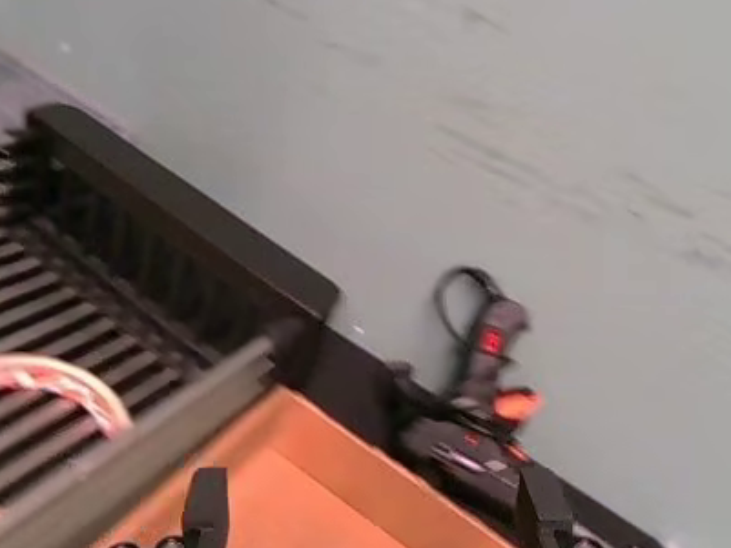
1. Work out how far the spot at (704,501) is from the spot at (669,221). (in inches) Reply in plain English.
Best guess: 6.3 inches.
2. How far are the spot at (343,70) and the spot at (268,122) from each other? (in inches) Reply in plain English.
Close to 2.6 inches.
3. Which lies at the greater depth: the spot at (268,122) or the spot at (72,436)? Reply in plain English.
The spot at (268,122), it's more distant.
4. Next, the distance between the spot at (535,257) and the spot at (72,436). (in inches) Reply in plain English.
I'd say 9.9 inches.
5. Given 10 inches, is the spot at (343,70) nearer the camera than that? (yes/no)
no
